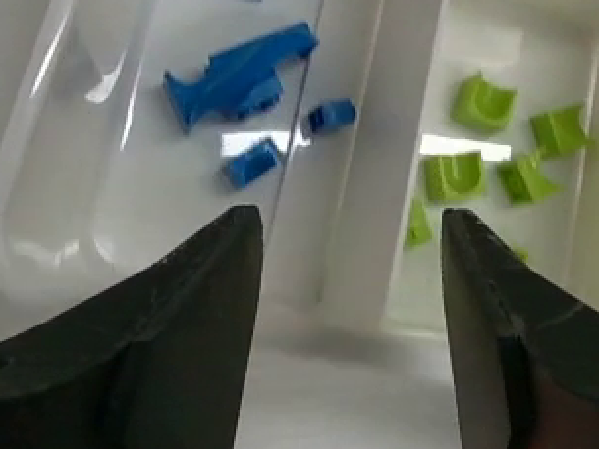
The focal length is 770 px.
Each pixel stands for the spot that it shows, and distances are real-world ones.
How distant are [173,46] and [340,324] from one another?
10.3cm

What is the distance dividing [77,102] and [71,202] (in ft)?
0.119

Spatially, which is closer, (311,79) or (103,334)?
(103,334)

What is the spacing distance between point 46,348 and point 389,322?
0.380 ft

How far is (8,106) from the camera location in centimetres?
23.9

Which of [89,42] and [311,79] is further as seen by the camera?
[311,79]

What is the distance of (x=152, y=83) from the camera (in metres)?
0.246

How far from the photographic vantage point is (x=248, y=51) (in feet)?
0.736

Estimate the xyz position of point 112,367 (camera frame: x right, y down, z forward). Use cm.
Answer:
(-1.8, 1.3, 7.8)

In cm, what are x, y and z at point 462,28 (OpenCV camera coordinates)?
(5.8, -7.0, 26.4)

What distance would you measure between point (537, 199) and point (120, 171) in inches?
5.37

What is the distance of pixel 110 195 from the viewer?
0.791ft

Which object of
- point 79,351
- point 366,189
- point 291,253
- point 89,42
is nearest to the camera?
point 79,351

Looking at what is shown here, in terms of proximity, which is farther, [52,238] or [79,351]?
[52,238]

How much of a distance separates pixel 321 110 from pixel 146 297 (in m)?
0.150

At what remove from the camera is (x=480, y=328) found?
0.098m

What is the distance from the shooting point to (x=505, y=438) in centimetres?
7.9

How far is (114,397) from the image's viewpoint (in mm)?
73

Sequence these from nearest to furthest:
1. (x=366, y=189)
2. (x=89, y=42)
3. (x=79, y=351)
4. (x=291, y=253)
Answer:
(x=79, y=351)
(x=89, y=42)
(x=366, y=189)
(x=291, y=253)

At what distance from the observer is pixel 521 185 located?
258 mm

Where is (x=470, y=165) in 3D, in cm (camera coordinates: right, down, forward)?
(5.8, -2.0, 25.4)

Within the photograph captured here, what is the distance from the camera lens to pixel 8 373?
0.250ft
